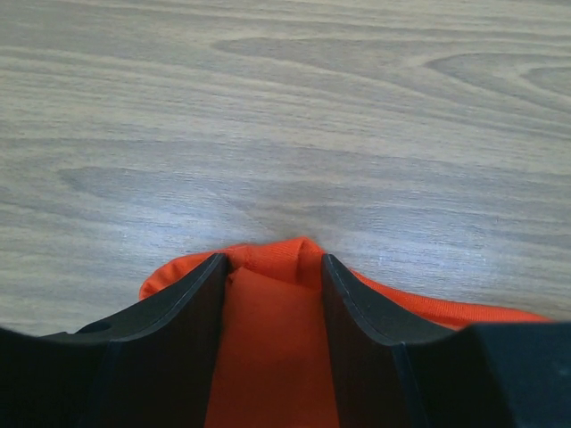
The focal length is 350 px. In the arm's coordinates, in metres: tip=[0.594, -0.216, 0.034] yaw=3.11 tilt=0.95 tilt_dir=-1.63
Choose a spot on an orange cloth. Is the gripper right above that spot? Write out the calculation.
Orange cloth: pixel (272, 381)
Where the gripper would land: (272, 262)
Gap right in the image ~ 0.000 m
Gap up in the image ~ -0.048 m
Image right, in the arm's axes = (cos(yaw), sin(yaw)) = (cos(3.11), sin(3.11)) = (-1.000, 0.032)
Image up, in the arm's axes = (-sin(yaw), cos(yaw)) = (-0.032, -1.000)
Move = gap right * image right + gap up * image up = 0.000 * (-1.000, 0.032) + (-0.048) * (-0.032, -1.000) = (0.002, 0.048) m
Goal = tip + move = (0.594, -0.216) + (0.002, 0.048) = (0.596, -0.168) m
Distance to move = sqrt(0.002**2 + 0.048**2) = 0.048 m
Lined up (within 0.02 m)? 0.048 >= 0.02, so no
